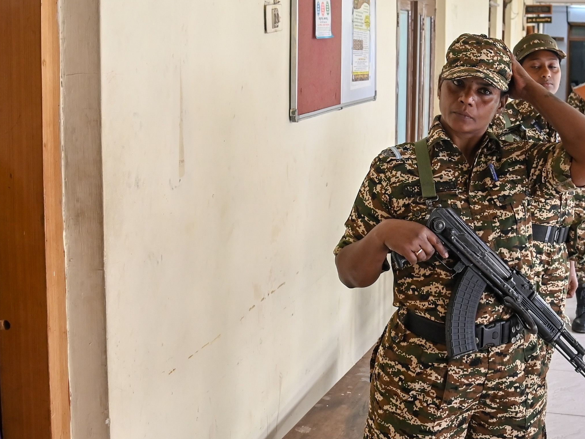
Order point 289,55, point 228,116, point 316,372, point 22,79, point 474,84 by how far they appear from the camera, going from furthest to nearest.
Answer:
point 316,372
point 289,55
point 228,116
point 474,84
point 22,79

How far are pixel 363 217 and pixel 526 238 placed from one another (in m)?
0.36

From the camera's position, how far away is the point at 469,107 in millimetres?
2080

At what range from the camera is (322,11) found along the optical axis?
3.25m

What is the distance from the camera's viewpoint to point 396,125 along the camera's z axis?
16.7 ft

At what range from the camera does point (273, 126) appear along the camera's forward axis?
284 centimetres

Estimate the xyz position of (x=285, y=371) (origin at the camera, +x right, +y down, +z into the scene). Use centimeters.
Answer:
(-2, 50, 311)

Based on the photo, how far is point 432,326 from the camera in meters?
2.09

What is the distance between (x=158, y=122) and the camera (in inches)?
81.0

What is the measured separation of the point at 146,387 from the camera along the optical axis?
2.06m

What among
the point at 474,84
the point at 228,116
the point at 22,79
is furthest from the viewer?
the point at 228,116

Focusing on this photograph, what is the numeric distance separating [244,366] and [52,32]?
1270 millimetres

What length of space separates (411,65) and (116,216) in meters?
3.95

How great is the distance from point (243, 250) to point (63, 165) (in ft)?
3.00

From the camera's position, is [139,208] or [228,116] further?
[228,116]

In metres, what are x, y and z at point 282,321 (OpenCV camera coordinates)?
(-0.03, 0.33, 3.04)

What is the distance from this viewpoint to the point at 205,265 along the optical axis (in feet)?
7.79

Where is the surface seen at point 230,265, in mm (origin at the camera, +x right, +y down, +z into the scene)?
(-167, 125, 2546)

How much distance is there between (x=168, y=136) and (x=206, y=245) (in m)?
0.37

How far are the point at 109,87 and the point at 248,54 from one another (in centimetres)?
82

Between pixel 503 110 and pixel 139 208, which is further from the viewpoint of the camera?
pixel 503 110

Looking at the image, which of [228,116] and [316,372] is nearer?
[228,116]

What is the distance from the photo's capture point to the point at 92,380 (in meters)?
1.88
